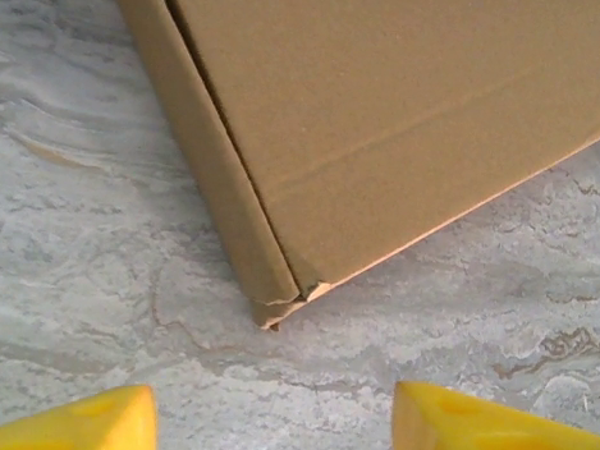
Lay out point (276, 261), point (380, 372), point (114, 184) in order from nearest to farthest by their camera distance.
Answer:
point (276, 261) < point (114, 184) < point (380, 372)

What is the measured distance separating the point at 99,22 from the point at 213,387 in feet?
0.391

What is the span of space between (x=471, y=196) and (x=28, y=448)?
12.8 cm

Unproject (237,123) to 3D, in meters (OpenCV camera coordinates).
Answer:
(-0.016, -0.026, 0.127)

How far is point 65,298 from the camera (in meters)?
0.142

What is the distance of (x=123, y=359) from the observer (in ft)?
0.483

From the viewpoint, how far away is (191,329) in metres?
0.156

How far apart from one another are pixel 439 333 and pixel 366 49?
0.108 meters

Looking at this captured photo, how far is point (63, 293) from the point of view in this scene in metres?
0.142

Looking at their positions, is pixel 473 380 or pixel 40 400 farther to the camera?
pixel 473 380

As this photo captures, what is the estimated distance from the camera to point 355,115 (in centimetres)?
13.9

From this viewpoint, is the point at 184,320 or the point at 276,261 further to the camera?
the point at 184,320

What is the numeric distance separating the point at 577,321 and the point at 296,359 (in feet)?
0.426

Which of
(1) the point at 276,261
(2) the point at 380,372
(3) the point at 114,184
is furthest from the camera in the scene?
(2) the point at 380,372

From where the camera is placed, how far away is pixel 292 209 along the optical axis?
13.0cm

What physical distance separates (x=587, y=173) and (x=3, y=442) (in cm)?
23.8

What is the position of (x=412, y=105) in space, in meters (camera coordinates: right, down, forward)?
(0.032, -0.034, 0.146)

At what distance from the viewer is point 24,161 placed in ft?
0.456

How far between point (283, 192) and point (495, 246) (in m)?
0.113

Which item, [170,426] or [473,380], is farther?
[473,380]

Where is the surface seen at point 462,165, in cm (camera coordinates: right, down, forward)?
(4.7, -1.7, 15.1)

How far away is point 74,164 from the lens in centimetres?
14.5

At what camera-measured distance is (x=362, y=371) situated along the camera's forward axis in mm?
179
